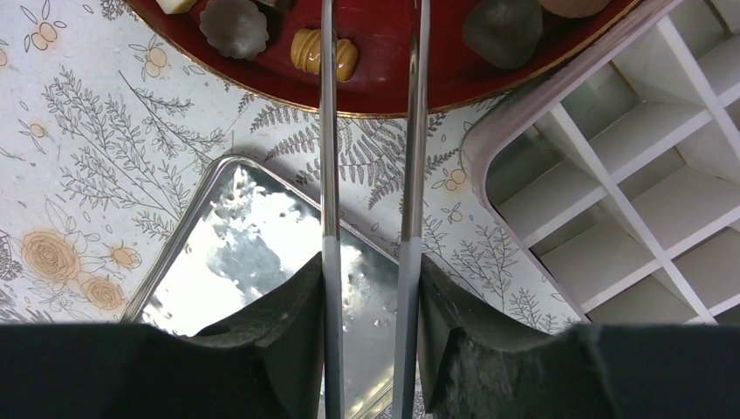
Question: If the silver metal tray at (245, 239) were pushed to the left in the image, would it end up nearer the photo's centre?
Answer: No.

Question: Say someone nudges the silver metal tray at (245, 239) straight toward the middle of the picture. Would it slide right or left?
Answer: Right.

